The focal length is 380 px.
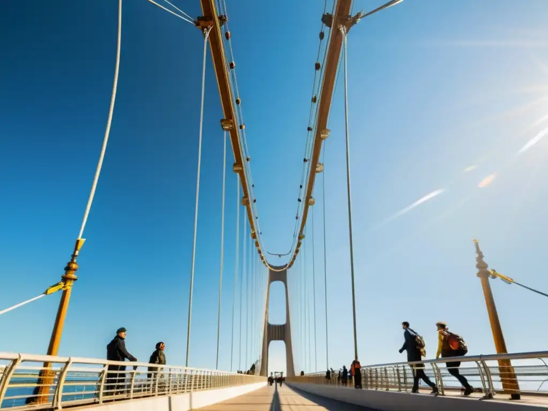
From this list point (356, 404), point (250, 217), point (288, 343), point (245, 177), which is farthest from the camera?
point (288, 343)

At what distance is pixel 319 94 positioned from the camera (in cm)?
1522

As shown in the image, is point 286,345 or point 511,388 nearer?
point 511,388

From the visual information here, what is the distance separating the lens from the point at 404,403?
5094 mm

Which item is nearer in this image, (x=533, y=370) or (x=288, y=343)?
(x=533, y=370)

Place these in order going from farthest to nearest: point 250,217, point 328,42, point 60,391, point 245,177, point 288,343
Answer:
point 288,343
point 250,217
point 245,177
point 328,42
point 60,391

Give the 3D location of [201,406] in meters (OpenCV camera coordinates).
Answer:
(-1.46, 4.03, 7.55)

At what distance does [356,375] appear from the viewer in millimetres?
7812

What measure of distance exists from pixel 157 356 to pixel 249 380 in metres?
19.9

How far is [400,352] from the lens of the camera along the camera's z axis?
6.11 metres

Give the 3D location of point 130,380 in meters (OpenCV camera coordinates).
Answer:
(-1.91, 2.33, 5.00)

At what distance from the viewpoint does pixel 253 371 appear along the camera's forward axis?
4216cm

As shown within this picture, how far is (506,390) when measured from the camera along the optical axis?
3604 mm

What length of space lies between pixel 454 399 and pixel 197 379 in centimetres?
691

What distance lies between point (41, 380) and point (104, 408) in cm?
68

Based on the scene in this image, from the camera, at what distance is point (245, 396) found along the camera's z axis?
43.1 ft

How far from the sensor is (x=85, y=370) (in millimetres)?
3617

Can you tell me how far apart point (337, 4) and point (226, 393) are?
12.1 m

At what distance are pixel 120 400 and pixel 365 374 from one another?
5.04 m

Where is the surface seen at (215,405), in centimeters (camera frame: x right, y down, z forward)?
(-122, 420, 791)

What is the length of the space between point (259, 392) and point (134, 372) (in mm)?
14484

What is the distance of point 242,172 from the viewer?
21469 millimetres

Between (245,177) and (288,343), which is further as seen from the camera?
(288,343)
